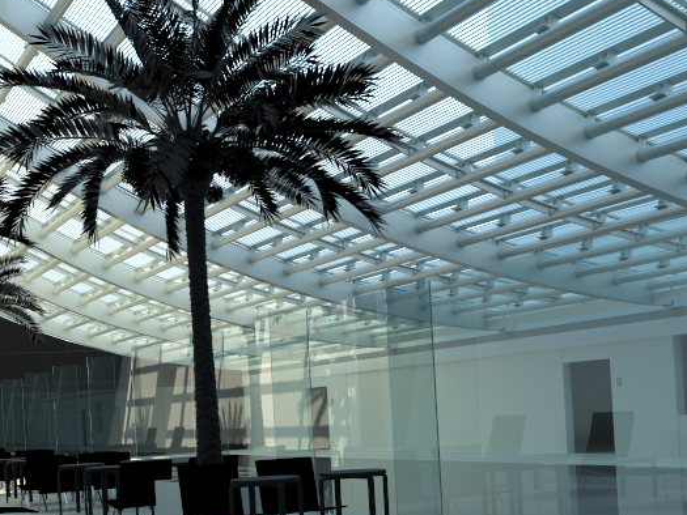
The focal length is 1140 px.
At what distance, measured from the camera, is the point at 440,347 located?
36.9ft

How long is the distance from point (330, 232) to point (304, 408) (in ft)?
32.2

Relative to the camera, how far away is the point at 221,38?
1434cm

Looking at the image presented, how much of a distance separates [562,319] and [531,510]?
172 centimetres

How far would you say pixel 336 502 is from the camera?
1169cm

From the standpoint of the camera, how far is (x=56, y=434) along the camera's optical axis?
23.5m

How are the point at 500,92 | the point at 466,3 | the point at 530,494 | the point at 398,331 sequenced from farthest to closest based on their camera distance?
the point at 500,92 > the point at 466,3 > the point at 398,331 > the point at 530,494

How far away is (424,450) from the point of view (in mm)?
11162

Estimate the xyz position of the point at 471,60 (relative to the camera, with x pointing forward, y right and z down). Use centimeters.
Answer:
(1559, 168, -256)

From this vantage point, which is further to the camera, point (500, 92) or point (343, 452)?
point (500, 92)

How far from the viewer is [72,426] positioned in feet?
77.6

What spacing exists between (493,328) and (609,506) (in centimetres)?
211

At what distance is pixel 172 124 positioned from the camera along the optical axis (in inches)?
500

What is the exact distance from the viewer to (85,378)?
76.3 ft

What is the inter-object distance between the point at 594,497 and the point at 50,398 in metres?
19.1

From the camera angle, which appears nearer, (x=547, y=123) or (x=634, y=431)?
(x=634, y=431)

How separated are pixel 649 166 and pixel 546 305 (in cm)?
766

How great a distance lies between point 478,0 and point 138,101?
7731 mm

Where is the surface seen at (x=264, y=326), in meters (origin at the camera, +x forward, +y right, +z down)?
(15.07, -1.04, 0.91)

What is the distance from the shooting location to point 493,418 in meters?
10.4

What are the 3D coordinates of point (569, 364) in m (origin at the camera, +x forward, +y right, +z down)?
(9.50, 1.87, 0.89)

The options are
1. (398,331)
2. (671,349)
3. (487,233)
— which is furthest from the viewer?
(487,233)

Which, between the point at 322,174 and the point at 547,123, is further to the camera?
the point at 547,123
